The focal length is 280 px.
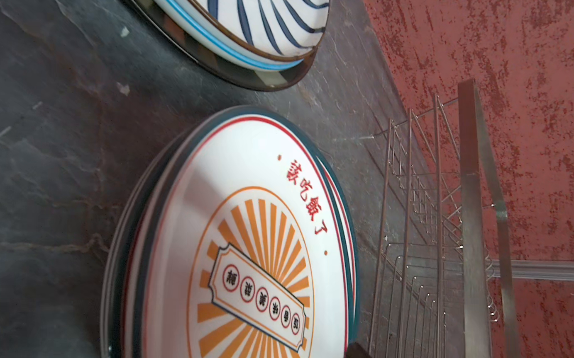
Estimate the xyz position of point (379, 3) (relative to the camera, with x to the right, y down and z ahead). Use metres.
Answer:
(0.138, -0.251, 0.477)

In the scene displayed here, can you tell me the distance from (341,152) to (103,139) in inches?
9.78

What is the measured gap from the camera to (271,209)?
0.552 ft

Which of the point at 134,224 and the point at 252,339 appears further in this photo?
the point at 252,339

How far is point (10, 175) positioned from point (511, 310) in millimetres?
573

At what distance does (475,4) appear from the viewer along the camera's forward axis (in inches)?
17.53

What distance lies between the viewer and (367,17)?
0.454 metres

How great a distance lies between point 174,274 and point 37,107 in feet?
0.284

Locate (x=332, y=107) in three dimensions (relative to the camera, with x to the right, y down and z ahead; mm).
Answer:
(47, -72, 323)

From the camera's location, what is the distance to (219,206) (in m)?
0.132

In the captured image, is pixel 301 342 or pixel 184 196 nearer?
pixel 184 196

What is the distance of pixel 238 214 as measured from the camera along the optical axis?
0.468ft

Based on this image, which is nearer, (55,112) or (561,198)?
(55,112)

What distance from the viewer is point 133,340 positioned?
8.1 cm

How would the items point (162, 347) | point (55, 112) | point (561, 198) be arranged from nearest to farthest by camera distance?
point (162, 347) → point (55, 112) → point (561, 198)

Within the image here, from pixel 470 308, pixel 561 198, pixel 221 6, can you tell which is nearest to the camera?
pixel 221 6

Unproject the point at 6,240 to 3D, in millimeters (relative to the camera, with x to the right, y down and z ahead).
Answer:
(-105, 22, 90)

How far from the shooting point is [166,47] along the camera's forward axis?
161mm

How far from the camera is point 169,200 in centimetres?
10.4

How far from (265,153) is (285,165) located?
19mm

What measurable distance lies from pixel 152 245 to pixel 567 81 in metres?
0.618

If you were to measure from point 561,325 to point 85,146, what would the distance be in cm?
99.7

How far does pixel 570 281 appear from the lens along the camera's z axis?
76.4 cm
